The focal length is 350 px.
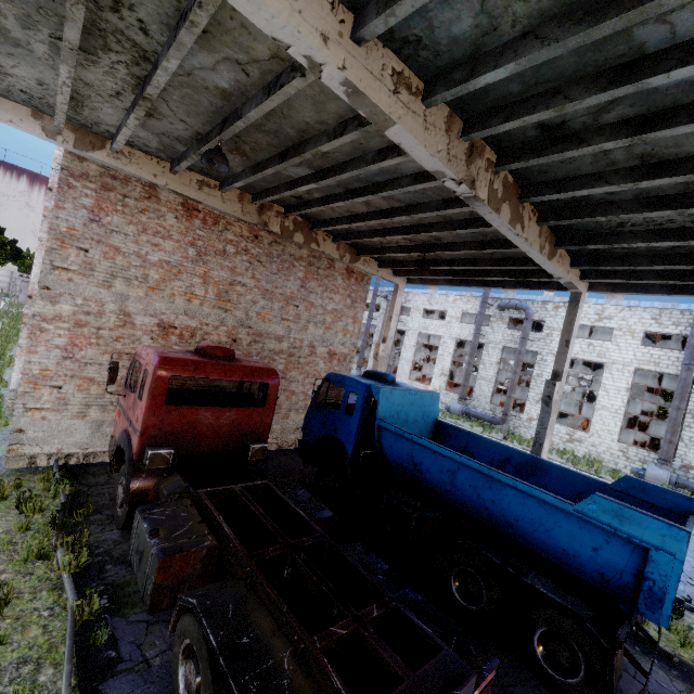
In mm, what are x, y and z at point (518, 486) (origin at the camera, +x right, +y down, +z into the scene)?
(3076, 2494, 6211)

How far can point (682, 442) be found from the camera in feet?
69.3

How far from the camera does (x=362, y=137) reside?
6.21m

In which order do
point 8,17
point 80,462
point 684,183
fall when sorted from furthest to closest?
point 80,462 > point 684,183 > point 8,17

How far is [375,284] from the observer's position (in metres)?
40.3

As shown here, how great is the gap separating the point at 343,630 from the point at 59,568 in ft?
17.2

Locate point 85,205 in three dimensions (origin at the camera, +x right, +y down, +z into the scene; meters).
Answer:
(-6.41, -3.46, 8.49)

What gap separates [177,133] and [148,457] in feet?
21.5

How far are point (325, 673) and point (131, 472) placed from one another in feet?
16.6

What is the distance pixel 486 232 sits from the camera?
9125mm

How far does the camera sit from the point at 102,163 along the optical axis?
816cm

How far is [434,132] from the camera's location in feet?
15.9

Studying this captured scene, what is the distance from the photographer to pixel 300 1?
3.30 m

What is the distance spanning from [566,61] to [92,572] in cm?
1002

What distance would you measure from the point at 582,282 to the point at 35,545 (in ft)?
45.7

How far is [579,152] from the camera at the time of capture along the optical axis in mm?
5105

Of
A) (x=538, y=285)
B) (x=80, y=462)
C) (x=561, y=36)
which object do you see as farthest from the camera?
(x=538, y=285)

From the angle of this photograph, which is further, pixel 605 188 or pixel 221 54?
pixel 605 188

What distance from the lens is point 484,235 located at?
368 inches

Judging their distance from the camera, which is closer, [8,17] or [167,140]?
[8,17]

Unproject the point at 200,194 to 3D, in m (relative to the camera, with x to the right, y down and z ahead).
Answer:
(-4.00, -4.15, 9.45)

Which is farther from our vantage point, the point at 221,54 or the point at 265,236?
the point at 265,236

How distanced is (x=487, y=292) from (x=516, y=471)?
80.0ft
